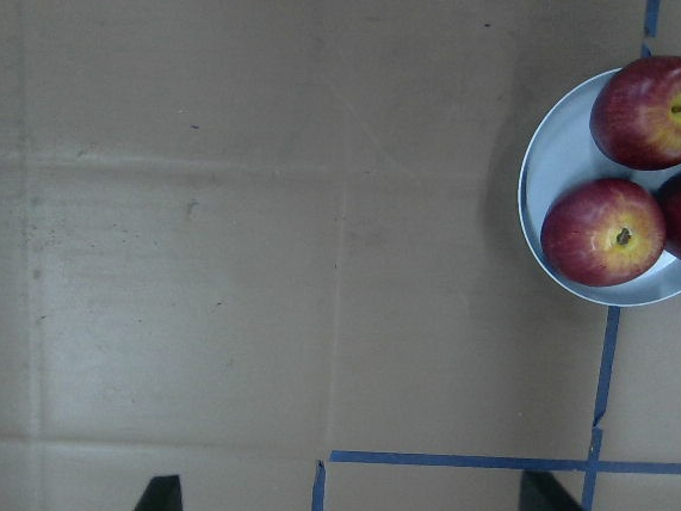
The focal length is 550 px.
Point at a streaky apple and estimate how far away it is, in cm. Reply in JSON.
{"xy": [602, 233], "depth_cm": 38.3}
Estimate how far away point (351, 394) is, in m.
0.468
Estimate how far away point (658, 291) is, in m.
0.442
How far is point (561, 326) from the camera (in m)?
0.462
